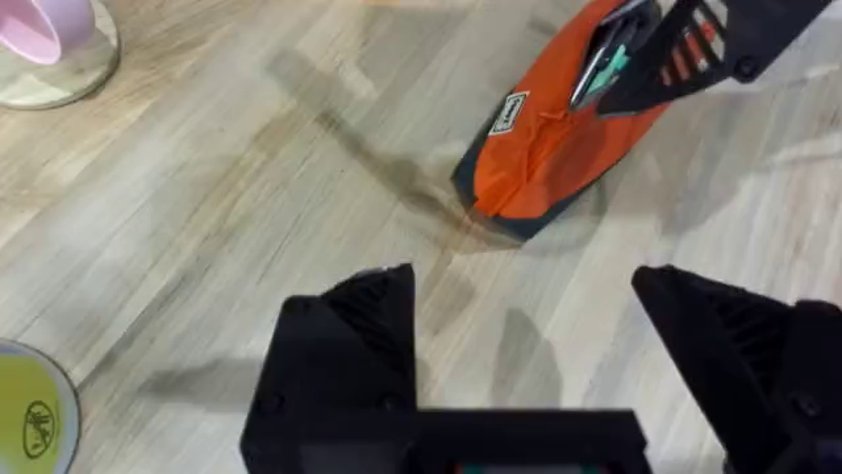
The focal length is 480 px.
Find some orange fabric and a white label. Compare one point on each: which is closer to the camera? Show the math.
Orange fabric: at (542, 159), depth: about 28.3 cm
White label: at (504, 125), depth: about 33.4 cm
Comparison: 28.3 < 33.4
Closer: orange fabric
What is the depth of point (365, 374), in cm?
10.6
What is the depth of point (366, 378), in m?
0.105
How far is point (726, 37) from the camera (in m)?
0.176
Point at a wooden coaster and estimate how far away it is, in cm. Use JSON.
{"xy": [40, 86], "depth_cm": 31.6}
